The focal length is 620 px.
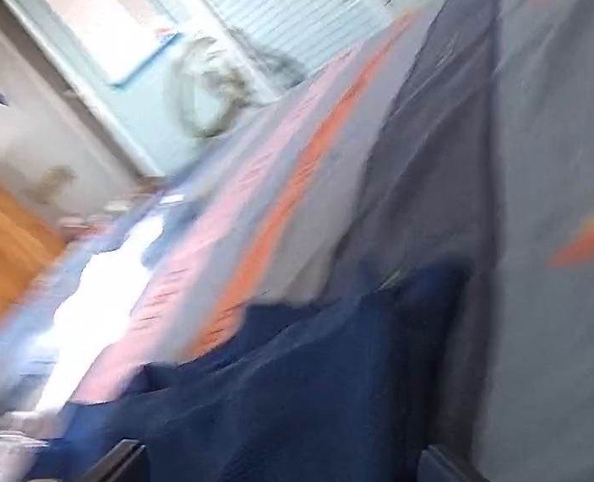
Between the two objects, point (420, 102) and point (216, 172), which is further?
point (216, 172)

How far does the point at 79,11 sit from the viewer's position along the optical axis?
2.511 meters

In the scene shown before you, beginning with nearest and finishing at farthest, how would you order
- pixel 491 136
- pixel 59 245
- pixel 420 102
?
pixel 491 136, pixel 420 102, pixel 59 245

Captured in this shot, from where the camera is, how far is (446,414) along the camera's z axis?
10.75 inches

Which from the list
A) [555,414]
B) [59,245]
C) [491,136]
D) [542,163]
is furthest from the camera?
[59,245]

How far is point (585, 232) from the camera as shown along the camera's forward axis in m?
0.315

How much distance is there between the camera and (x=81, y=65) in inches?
104.28

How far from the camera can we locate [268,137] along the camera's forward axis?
50.72 inches

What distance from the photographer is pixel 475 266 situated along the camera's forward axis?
14.32 inches

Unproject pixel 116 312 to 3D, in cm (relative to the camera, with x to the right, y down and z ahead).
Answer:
(-27.6, 10.7, 93.7)

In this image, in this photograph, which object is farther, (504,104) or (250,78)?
(250,78)

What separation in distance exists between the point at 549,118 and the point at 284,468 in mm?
341

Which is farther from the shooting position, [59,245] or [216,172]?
[59,245]

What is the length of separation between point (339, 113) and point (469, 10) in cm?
30.7

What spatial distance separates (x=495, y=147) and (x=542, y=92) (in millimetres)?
83

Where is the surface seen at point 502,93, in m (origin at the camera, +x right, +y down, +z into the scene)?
(0.197, -0.146, 0.579)

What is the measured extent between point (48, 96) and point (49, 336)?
2007mm

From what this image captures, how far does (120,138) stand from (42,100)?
16.01 inches

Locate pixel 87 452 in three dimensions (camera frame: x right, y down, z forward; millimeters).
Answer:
(-174, 172, 481)

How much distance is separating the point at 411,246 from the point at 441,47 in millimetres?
570

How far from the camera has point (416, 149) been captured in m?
0.598

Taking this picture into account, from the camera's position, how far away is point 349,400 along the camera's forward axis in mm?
288

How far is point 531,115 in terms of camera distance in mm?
490
